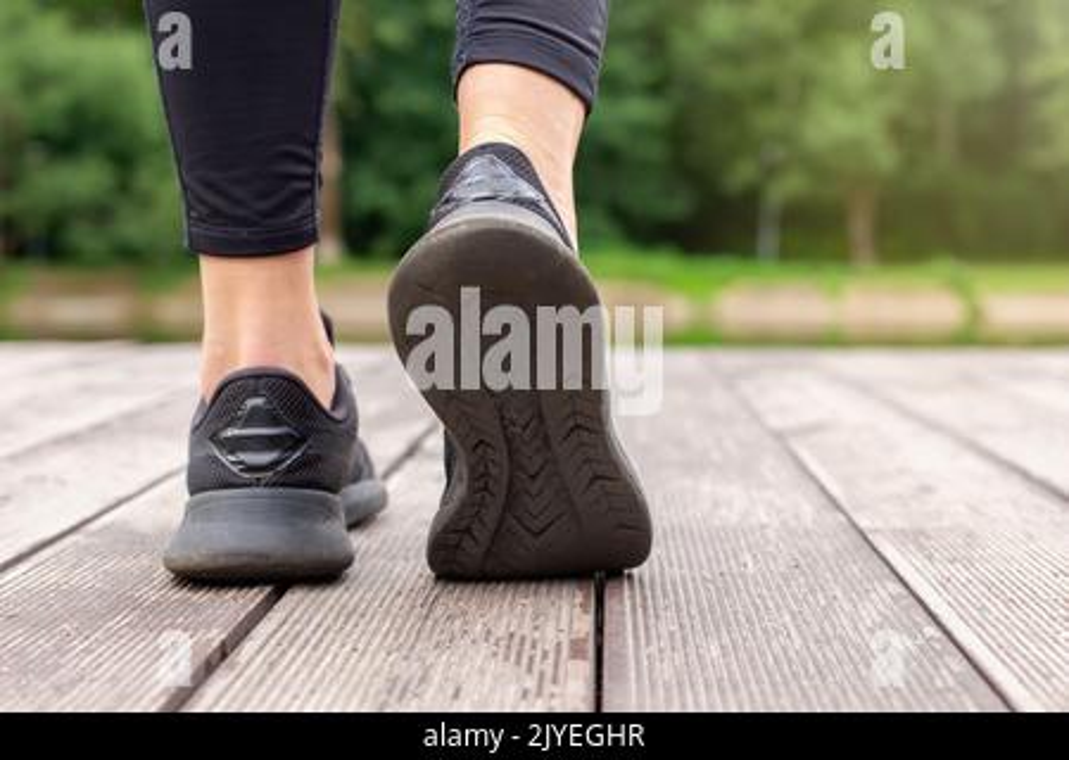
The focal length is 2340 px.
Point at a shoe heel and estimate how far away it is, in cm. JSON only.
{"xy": [260, 537], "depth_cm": 113.3}
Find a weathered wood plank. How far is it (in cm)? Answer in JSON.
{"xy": [414, 630], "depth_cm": 104.8}
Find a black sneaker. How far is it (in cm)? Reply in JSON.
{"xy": [514, 431], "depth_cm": 108.9}
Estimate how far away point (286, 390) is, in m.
1.169
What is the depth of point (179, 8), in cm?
113.4
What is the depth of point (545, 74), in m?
1.149
